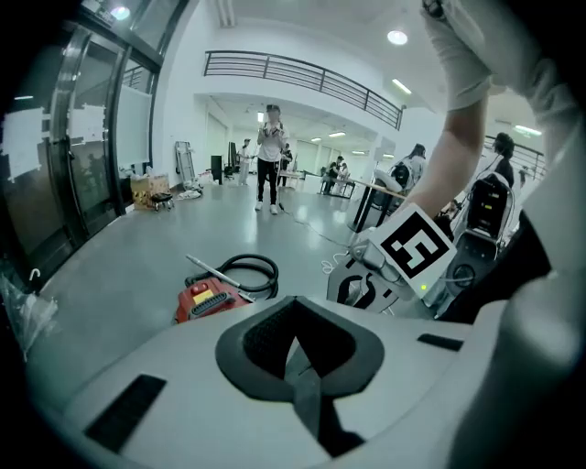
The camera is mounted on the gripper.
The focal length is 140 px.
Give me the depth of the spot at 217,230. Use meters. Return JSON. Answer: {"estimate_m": 1.46}
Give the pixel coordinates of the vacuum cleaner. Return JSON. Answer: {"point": [210, 299]}
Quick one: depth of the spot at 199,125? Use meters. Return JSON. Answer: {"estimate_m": 2.81}
